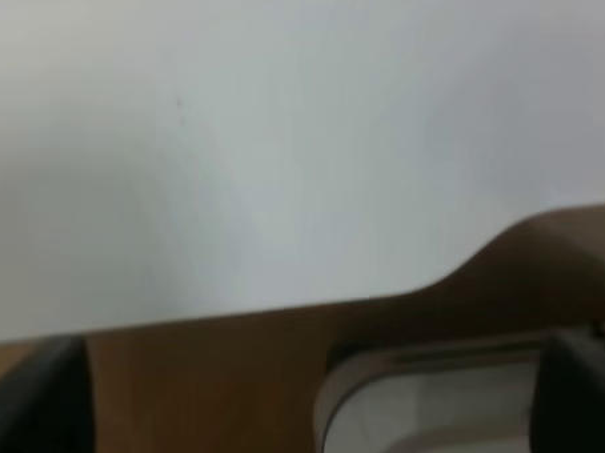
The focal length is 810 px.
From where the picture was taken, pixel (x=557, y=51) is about 11.0 inches away.
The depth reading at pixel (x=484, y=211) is 10.8 inches.
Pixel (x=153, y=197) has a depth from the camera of 10.7 inches.
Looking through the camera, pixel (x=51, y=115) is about 10.7 inches away.
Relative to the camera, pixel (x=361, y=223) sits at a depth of 10.8 inches.
